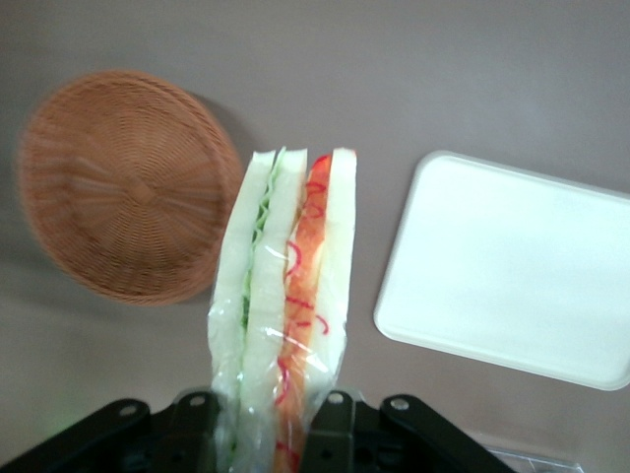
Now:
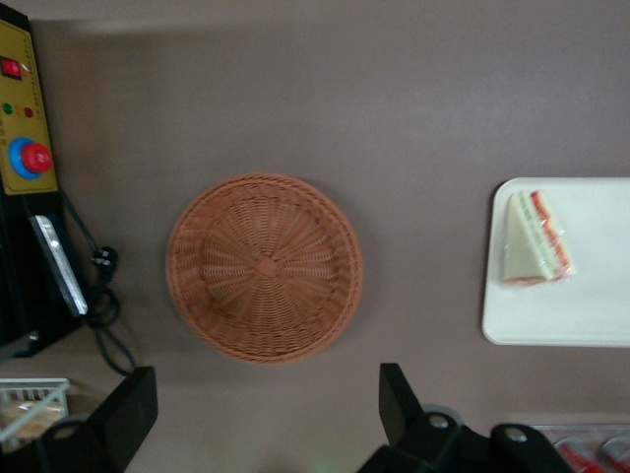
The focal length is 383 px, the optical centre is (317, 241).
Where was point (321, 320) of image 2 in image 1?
[195, 268]
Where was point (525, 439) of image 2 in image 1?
on the gripper
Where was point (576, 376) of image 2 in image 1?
[462, 390]
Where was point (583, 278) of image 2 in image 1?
[495, 286]
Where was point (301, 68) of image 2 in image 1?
out of view
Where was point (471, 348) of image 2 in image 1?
[357, 335]
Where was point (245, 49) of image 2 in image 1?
out of view
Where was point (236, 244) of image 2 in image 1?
[113, 159]
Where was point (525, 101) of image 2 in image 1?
[477, 65]
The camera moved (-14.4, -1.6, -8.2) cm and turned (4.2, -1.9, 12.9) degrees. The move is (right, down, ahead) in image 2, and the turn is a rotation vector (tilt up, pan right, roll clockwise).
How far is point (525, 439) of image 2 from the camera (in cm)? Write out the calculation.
Match in image 1: it moves with the camera, so can't triangulate
Depth ≈ 9.5 cm
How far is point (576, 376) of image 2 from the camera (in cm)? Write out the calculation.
Match in image 1: (462, 390)
Lens distortion: small
With the camera's turn undone = (462, 390) rotated by (-4.2, 1.9, -12.9) degrees = (515, 386)
Disparity in x = 515 - 576 = -61 px
Pixels from centre = 515 - 317 = 198 px
Depth = (focal length * move right - pixels from centre * move ahead) / disparity = (383 * (-14.4) - 198 * (-8.2)) / (-61) = (-5515.2 - (-1623.6)) / (-61) = -3891.6 / (-61) = 63.8 cm
